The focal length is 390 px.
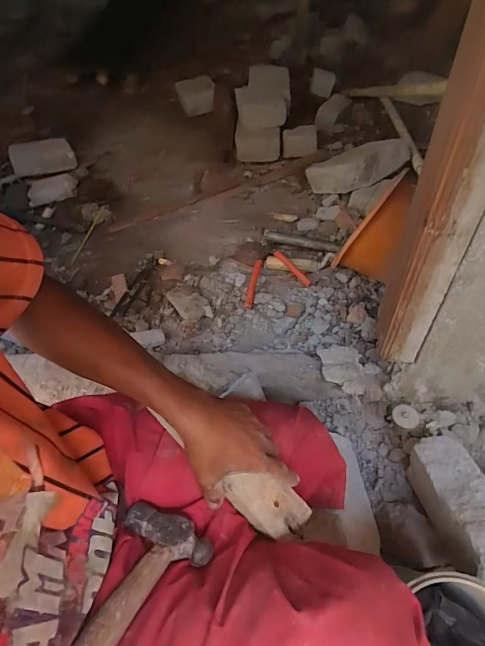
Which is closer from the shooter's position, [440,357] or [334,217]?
[440,357]

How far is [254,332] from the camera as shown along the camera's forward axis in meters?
0.861

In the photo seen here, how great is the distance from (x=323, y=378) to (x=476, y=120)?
45.4 centimetres

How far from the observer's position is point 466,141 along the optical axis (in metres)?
0.362

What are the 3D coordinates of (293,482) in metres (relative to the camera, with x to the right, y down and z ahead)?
(0.059, 0.186, 0.453)

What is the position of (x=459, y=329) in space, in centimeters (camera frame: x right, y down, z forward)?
(30.8, 0.9, 55.5)

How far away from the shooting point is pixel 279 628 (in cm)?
31.2

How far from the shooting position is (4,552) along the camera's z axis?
25.5 cm

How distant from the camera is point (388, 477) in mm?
668

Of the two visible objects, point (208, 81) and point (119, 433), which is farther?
point (208, 81)

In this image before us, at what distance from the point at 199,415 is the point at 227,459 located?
0.053 metres

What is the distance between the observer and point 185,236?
1143 millimetres

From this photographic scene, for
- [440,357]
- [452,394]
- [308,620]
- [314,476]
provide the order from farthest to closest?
1. [452,394]
2. [440,357]
3. [314,476]
4. [308,620]

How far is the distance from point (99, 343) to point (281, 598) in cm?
27.7

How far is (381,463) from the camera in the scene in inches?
26.87

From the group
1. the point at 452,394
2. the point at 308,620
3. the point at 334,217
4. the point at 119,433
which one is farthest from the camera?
the point at 334,217

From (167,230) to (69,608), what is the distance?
3.230 ft

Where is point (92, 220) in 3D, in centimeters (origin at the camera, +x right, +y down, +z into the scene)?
(-45.4, -30.9, 118.1)

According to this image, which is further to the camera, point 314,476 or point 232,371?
point 232,371

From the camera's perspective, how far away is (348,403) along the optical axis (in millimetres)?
730

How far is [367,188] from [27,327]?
91.0cm

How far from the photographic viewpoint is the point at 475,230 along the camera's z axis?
16.72 inches

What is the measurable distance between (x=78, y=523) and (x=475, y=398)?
2.276ft
